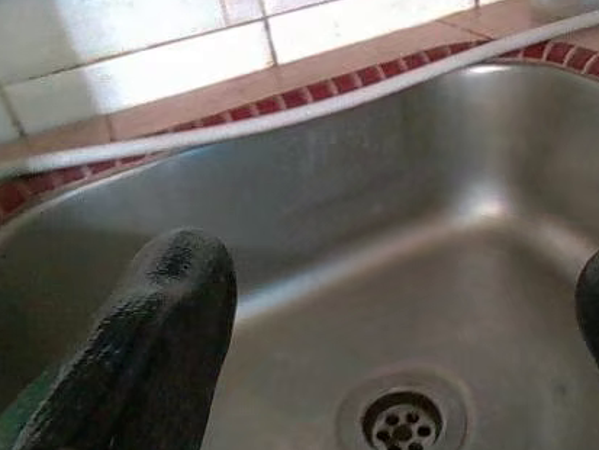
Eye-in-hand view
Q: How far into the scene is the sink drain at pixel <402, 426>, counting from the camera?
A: 13.8 in, roughly.
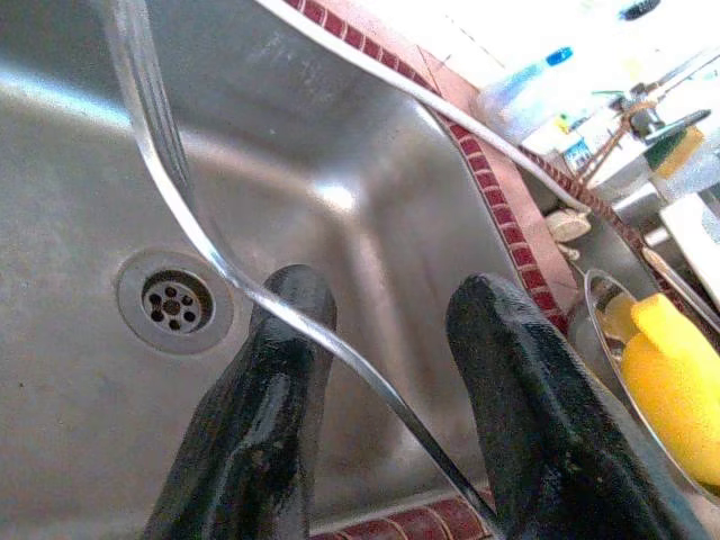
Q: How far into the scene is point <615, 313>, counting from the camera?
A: 12.9 in, roughly.
